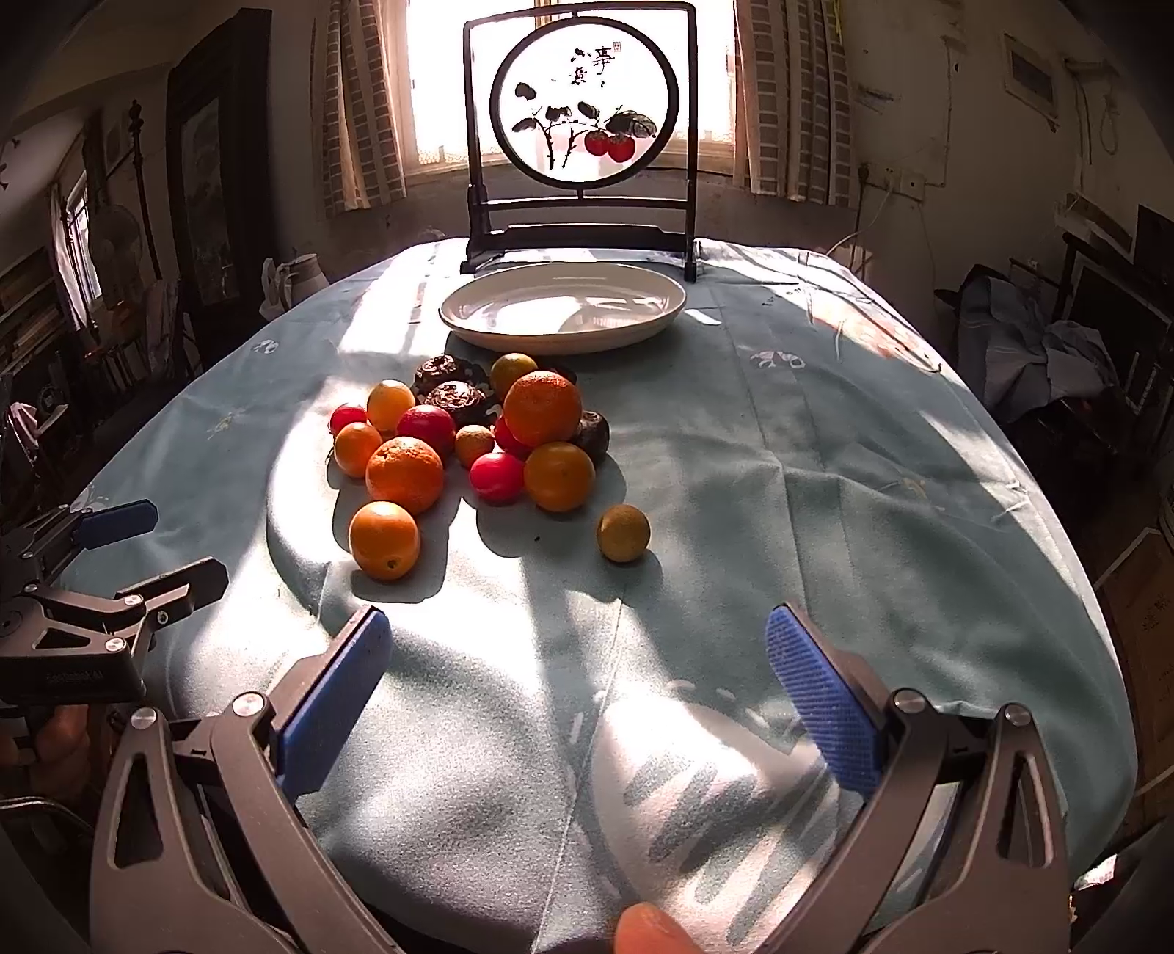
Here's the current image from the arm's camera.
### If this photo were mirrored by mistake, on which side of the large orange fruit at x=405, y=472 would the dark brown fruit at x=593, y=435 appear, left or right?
left

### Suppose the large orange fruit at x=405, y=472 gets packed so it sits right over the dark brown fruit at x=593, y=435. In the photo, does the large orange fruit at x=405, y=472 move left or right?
right

